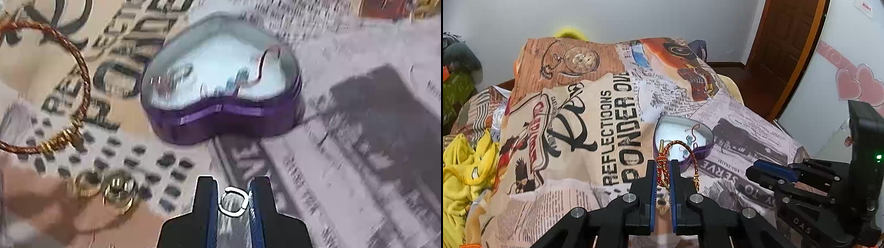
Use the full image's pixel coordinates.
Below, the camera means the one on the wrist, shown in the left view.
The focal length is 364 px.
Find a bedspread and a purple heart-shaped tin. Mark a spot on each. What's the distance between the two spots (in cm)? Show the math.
Bedspread: at (414, 123), depth ≈ 21.0 cm
Purple heart-shaped tin: at (223, 88), depth ≈ 22.8 cm
Difference across the image ≈ 12.4 cm
Depth difference = 22.8 - 21.0 = 1.8 cm
Total distance = √(difference across the image² + depth difference²) = √(12.4² + 1.8²) = 12.5 cm
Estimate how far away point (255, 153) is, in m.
0.21
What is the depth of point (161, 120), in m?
0.22
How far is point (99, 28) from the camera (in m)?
0.32
